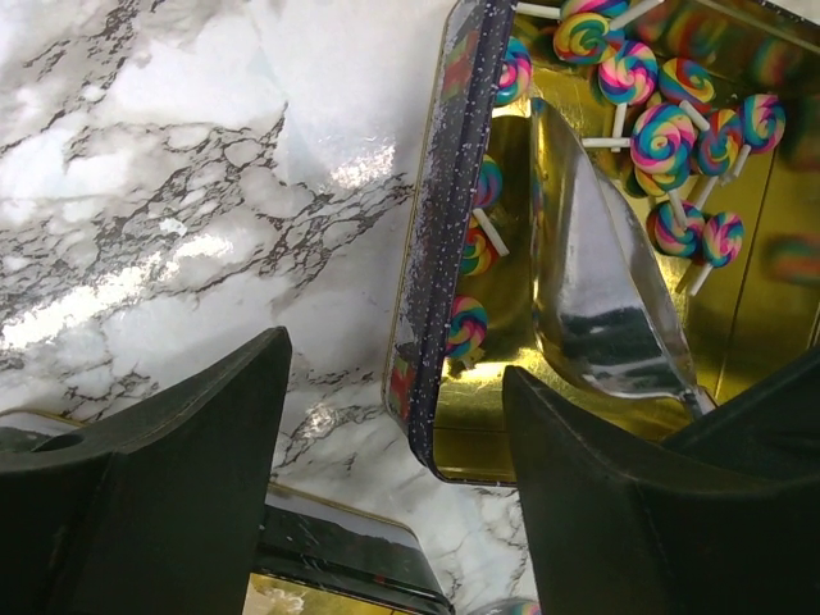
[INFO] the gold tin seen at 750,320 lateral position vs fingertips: right: 17.2 cm
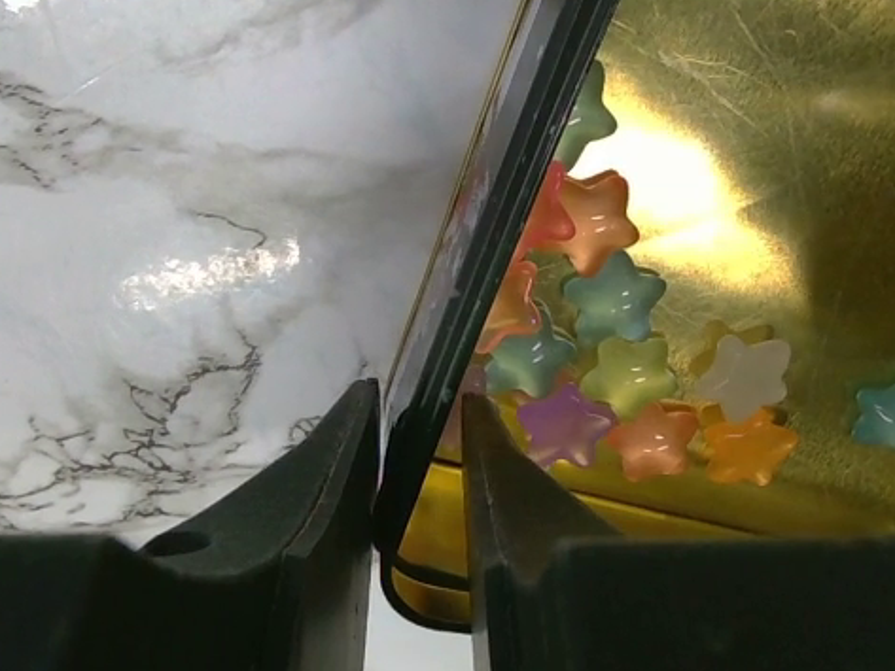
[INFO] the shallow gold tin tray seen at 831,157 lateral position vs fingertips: right: 7.8 cm
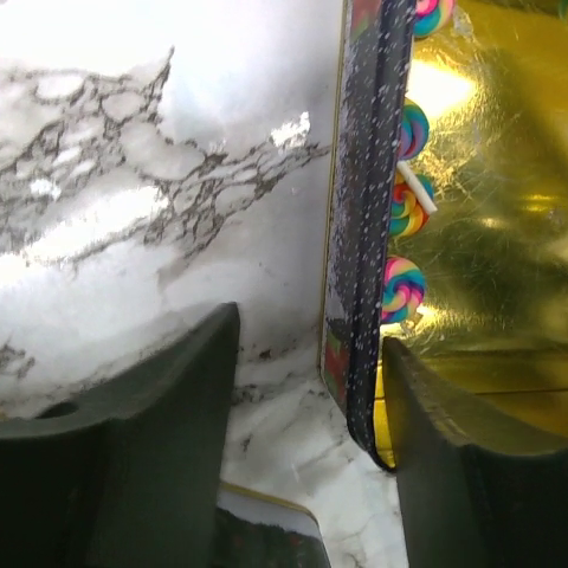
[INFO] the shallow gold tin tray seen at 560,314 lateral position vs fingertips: right: 10.4 cm
